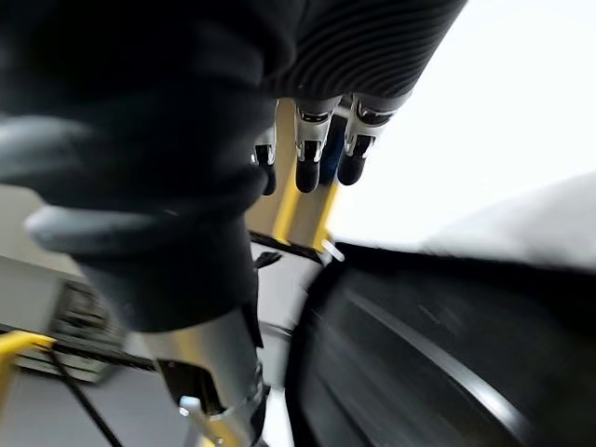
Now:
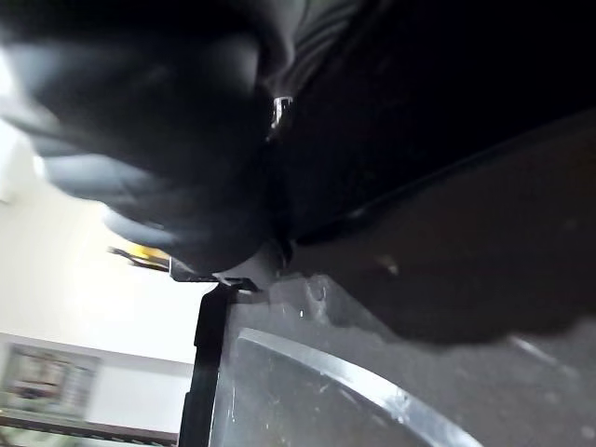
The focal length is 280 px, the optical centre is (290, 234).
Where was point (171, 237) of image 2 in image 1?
moved
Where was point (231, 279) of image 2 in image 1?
on the gripper
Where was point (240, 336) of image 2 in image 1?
hidden
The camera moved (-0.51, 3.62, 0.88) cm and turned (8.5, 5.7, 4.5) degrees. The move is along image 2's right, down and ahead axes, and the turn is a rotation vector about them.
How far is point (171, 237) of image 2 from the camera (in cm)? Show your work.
Match in image 1: it moved, so can't triangulate
Estimated depth ≈ 6.8 cm
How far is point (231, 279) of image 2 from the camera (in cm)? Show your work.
Match in image 1: it moves with the camera, so can't triangulate
Estimated depth ≈ 9.3 cm
